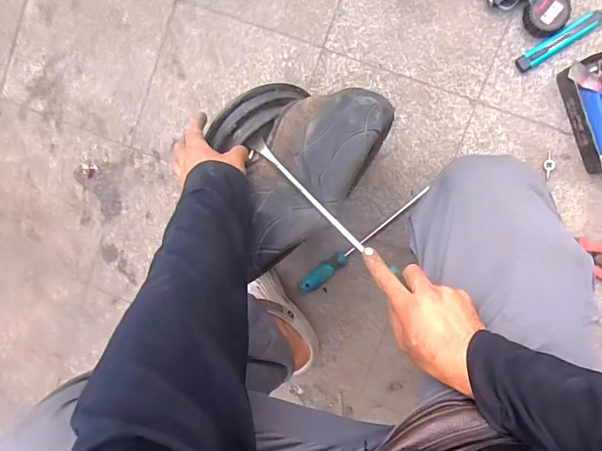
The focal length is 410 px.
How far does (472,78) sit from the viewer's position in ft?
2.347

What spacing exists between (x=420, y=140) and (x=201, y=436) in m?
0.635

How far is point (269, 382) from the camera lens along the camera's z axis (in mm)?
602

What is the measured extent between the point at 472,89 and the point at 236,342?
62.8 centimetres

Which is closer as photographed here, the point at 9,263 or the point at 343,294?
the point at 343,294

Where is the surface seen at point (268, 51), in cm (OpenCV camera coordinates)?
(-6.1, -33.0, 77.4)

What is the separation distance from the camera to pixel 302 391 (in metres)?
0.812

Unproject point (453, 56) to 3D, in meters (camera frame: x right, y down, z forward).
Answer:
(0.277, -0.306, 0.718)

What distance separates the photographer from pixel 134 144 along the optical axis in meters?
0.836

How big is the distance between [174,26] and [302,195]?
20.28 inches

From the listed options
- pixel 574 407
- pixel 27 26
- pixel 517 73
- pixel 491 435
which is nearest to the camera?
pixel 574 407

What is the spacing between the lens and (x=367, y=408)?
788 mm

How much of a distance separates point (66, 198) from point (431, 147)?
2.437ft

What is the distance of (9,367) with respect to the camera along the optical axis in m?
0.934

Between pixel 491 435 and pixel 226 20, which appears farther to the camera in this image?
pixel 226 20

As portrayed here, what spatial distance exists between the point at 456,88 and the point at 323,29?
26.9 centimetres

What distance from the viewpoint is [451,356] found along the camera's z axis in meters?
0.398

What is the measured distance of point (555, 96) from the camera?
69.4 cm

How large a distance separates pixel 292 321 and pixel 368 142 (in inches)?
14.91

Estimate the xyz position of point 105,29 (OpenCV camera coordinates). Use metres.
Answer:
(-0.387, -0.392, 0.831)

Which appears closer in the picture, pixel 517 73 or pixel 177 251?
pixel 177 251

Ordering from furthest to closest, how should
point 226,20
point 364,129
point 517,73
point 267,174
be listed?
point 226,20
point 517,73
point 267,174
point 364,129

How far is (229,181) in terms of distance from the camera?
47.2cm
